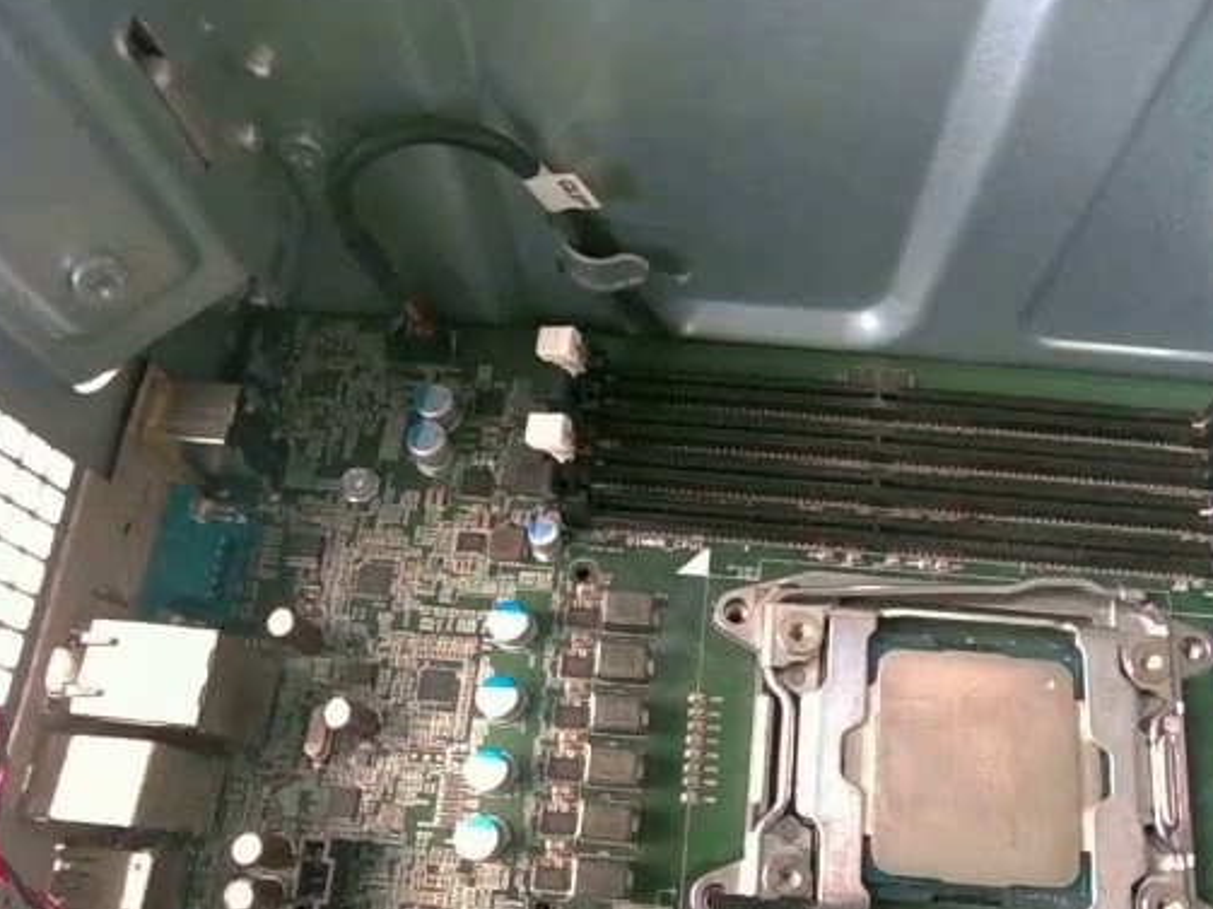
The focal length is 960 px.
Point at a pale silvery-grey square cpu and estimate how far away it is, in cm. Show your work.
Location: (977, 760)
Edge pixels: (970, 652), (970, 886)
Apparent size = 886 - 652 = 234 px
Physical size: about 4.3 cm
Distance = focal length * physical size / apparent size = 960 * 4.3 / 234 = 17.6 cm
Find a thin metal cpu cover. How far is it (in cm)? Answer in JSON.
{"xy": [1141, 683], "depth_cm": 18.7}
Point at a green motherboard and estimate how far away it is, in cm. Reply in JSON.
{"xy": [420, 710], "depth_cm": 18.9}
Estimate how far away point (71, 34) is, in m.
0.118
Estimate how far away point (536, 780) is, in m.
0.185
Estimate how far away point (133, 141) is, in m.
0.132
